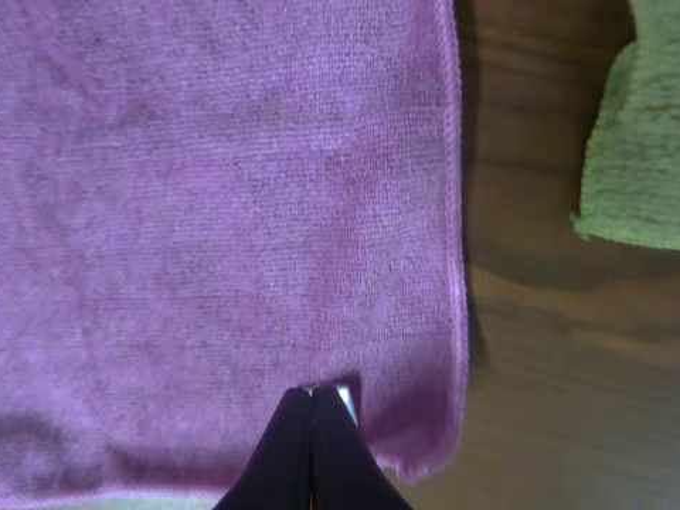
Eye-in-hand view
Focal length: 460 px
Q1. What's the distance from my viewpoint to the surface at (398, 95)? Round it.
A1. It's 0.15 meters away.

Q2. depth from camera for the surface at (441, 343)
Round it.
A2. The camera is 0.16 meters from the surface at (441, 343).

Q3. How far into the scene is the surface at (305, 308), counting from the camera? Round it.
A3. Approximately 0.17 meters.

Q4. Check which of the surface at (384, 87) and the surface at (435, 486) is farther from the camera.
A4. The surface at (435, 486).

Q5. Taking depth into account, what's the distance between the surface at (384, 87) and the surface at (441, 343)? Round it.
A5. 0.09 meters

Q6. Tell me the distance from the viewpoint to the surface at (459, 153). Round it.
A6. It's about 0.15 meters away.

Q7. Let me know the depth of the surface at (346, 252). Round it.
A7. Looks like 0.16 meters.

